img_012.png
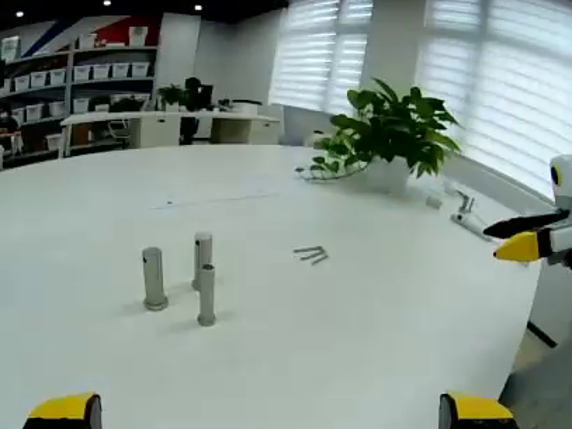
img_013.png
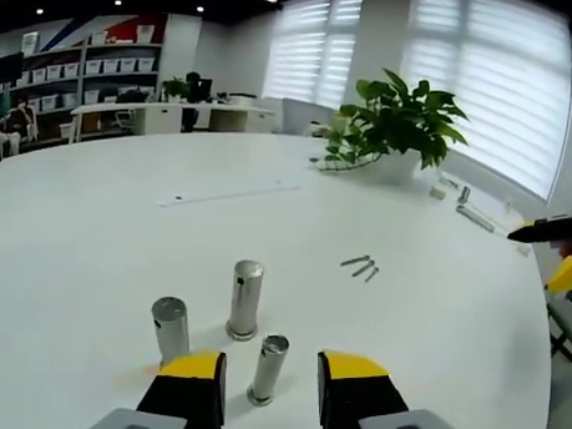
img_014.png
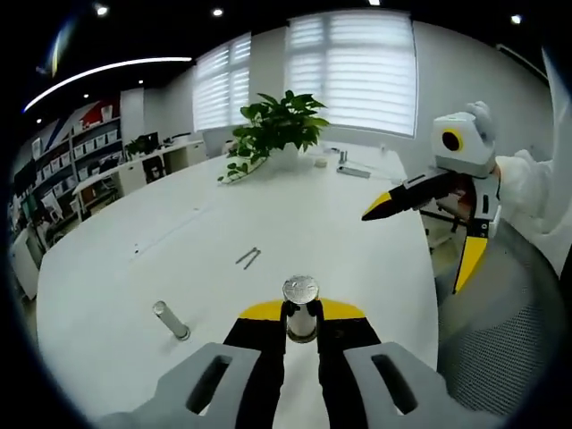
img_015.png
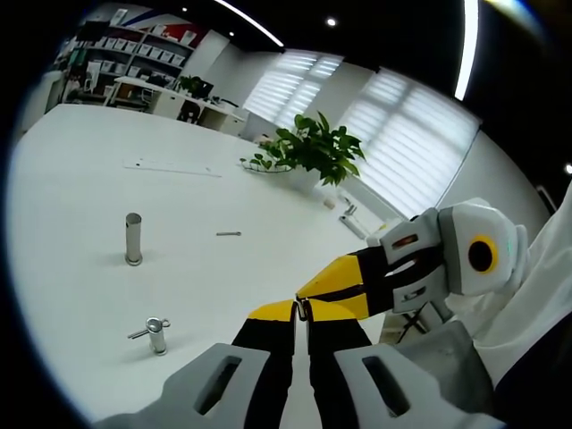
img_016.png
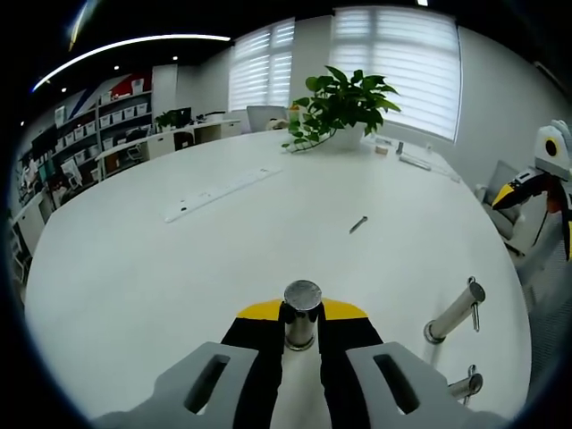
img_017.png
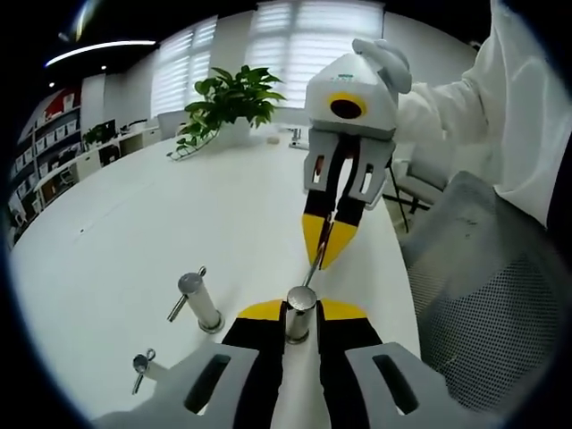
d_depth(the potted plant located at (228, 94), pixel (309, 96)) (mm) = 433
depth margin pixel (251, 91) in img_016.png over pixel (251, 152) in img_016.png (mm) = 2333
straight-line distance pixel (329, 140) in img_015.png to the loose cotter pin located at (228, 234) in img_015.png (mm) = 655
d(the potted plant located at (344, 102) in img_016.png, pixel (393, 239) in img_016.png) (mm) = 569
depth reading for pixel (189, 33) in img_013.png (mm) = 4150
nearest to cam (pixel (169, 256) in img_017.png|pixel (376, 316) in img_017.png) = pixel (376, 316) in img_017.png
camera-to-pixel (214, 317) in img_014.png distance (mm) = 216
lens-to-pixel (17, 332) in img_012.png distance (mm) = 191
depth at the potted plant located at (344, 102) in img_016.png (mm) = 585
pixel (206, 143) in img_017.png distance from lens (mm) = 633
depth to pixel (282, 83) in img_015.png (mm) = 3090
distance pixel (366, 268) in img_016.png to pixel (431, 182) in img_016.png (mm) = 497
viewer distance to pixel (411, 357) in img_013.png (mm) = 197
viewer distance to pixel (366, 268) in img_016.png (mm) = 195
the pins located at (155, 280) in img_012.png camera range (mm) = 275
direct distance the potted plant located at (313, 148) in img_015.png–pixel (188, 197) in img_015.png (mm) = 542
